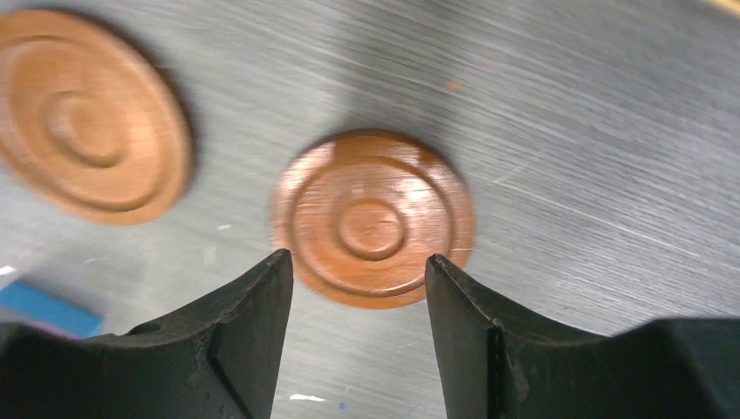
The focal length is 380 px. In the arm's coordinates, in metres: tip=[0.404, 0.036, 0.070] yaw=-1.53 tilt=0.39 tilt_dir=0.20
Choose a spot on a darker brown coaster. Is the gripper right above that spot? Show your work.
Darker brown coaster: pixel (373, 207)
Where the gripper would land: (366, 199)
Error right in the picture ≈ 0.005 m
Error up in the picture ≈ -0.004 m
Picture right, in the arm's axes = (cos(yaw), sin(yaw)) = (cos(-1.53), sin(-1.53)) = (0.041, -0.999)
Picture up, in the arm's axes = (-sin(yaw), cos(yaw)) = (0.999, 0.041)
Move = error right × picture right + error up × picture up = 0.005 × (0.041, -0.999) + (-0.004) × (0.999, 0.041) = (-0.004, -0.005) m
Target = tip + move = (0.404, 0.036) + (-0.004, -0.005) = (0.400, 0.031) m
Length of the move = √((-0.004)² + (-0.005)²) = 0.006 m
Lined up (within 0.02 m)? 0.006 < 0.02, so yes
